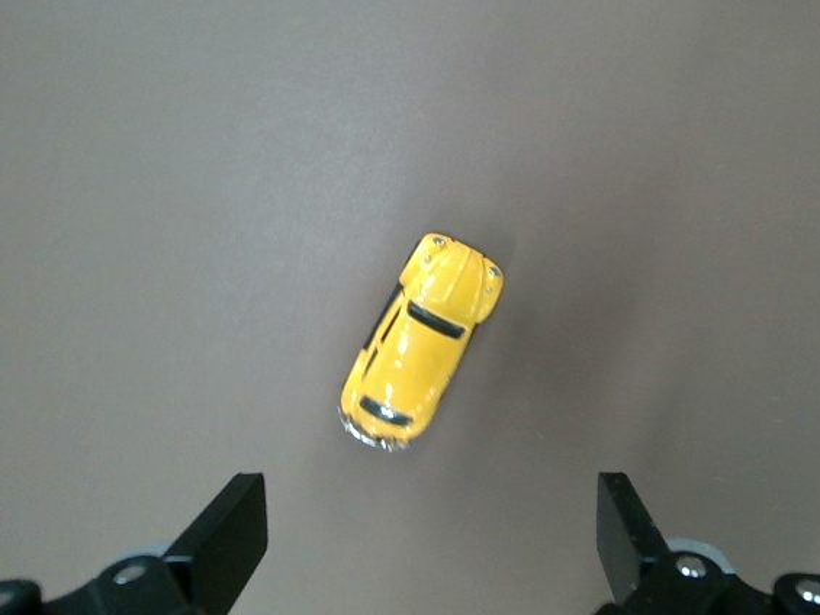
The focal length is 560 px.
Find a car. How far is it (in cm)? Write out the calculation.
Position in the image: (450, 285)
Edge pixels: (368, 444), (469, 247)
Size in the image = √((469 − 368)² + (444 − 247)²) = 221 px
Actual size ≈ 11.3 cm
Distance from the camera = focal length × actual size ÷ size in the image = 560 × 11.3 ÷ 221 = 28.6 cm
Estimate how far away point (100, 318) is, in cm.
27.1
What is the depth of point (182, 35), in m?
0.264
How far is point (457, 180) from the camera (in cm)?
28.5
